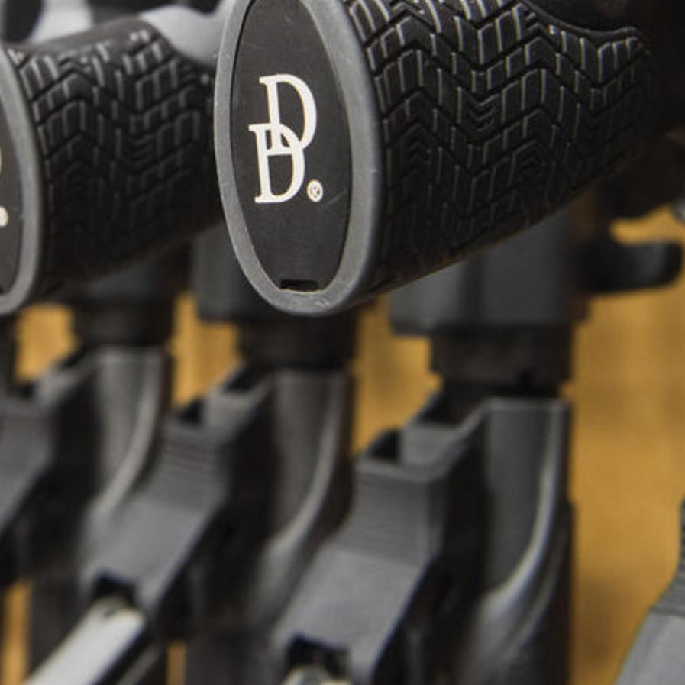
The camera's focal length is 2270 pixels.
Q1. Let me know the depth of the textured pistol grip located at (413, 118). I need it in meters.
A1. 0.344

